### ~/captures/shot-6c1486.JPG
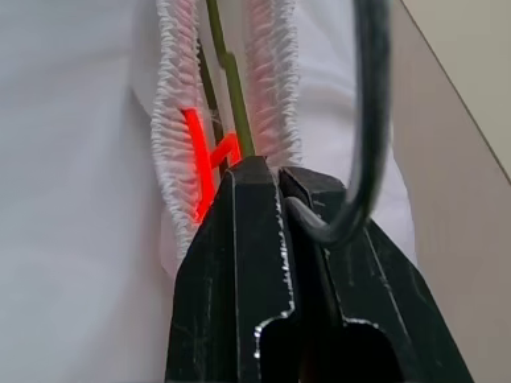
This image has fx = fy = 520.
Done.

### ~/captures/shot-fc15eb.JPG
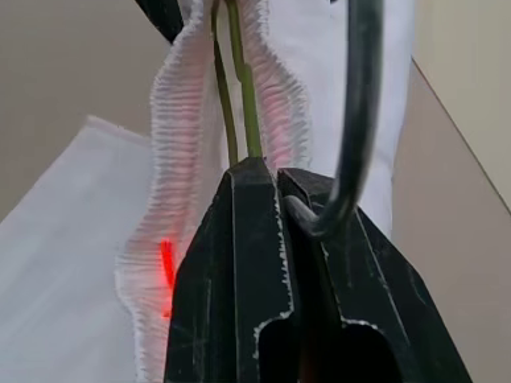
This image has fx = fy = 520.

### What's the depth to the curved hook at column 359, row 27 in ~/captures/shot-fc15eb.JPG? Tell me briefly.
The curved hook at column 359, row 27 in ~/captures/shot-fc15eb.JPG sits about 2.4 in away.

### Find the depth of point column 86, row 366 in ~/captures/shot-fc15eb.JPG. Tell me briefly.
About 10.7 in.

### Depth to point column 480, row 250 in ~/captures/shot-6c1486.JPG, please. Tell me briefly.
10.3 in.

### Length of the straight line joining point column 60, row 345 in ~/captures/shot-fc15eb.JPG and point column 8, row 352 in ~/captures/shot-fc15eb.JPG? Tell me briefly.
I get 1.0 in.

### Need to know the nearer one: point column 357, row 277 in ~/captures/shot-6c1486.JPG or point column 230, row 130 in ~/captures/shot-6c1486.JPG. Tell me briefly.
Point column 357, row 277 in ~/captures/shot-6c1486.JPG is in front.

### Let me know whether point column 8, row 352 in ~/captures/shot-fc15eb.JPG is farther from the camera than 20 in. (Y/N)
N

